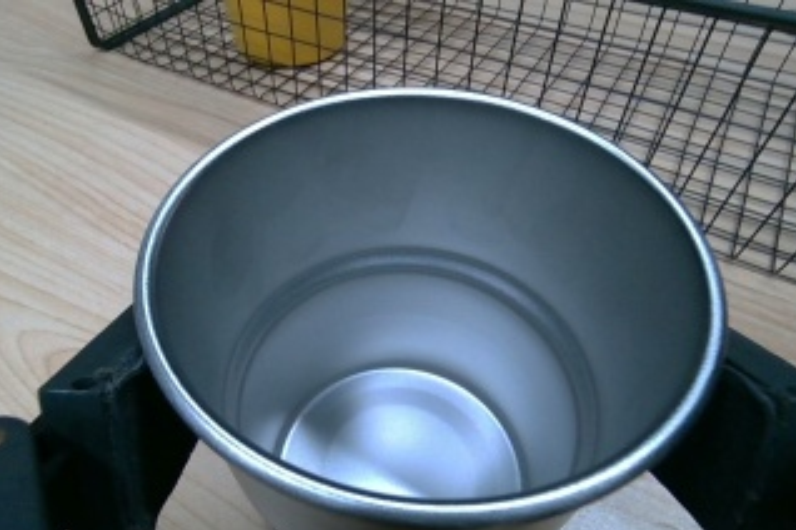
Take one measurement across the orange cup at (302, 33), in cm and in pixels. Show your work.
True size ≈ 5.6 cm
Endpoints: (234, 33), (344, 33)
Size in pixels = 344 − 234 = 110 px
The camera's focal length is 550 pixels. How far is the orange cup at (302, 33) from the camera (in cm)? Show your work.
Distance from the camera = focal length × true size ÷ size in pixels = 550 × 5.6 ÷ 110 = 28.0 cm
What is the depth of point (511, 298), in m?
0.107
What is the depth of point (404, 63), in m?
0.265
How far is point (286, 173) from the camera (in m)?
0.091
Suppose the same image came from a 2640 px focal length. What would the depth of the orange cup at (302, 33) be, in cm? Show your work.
Distance from the camera = focal length × true size ÷ size in pixels = 2640 × 5.6 ÷ 110 = 134.4 cm
